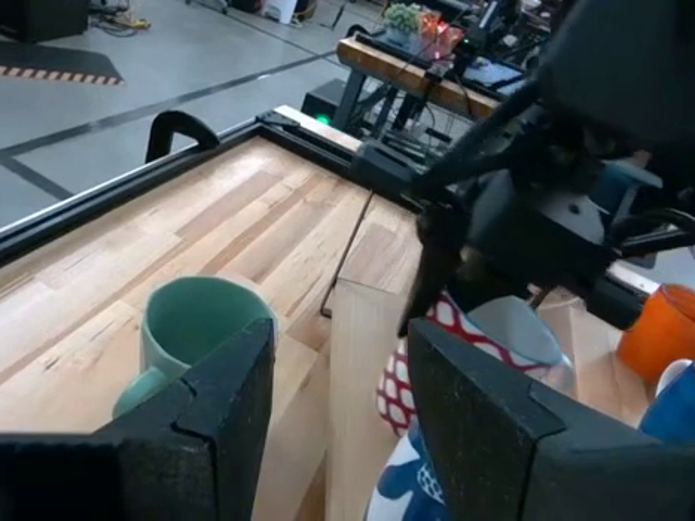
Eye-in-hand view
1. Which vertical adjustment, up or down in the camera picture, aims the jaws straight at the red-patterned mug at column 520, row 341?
down
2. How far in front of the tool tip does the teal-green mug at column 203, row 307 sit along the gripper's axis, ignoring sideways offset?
22.4 cm
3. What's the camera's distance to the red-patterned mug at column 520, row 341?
29.4 cm
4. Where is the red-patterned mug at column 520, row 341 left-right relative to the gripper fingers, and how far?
right by 12.2 cm
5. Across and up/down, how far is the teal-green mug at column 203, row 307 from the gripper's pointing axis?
left by 8.5 cm / down by 10.0 cm
